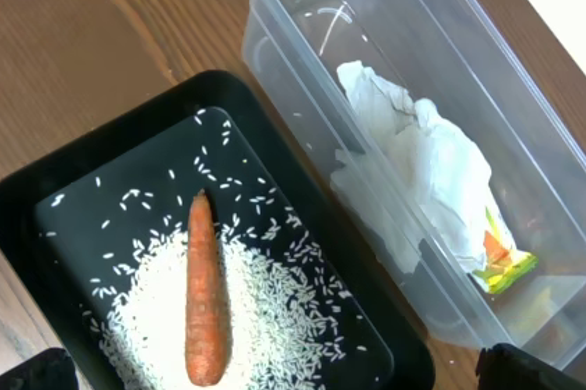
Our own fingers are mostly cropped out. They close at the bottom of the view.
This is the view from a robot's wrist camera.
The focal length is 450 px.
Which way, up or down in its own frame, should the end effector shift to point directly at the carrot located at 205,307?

Down

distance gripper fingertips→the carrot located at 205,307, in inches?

8.0in

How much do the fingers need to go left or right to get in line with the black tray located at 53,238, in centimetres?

Left 14.9cm

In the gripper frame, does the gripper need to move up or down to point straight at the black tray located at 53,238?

Down

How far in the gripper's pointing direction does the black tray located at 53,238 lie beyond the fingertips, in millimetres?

193mm

